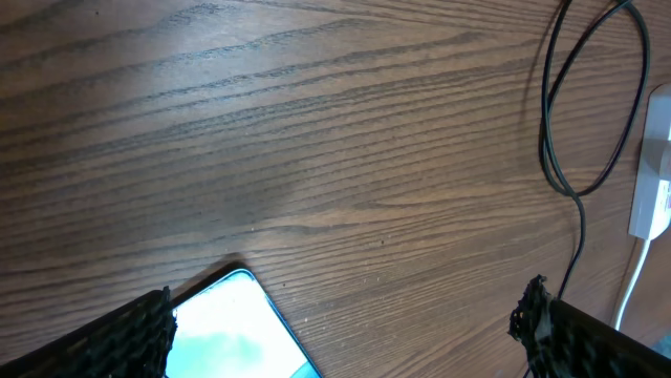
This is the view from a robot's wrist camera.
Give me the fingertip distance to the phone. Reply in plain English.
Distance from the claw tips to the phone is estimated at 15.2 centimetres.

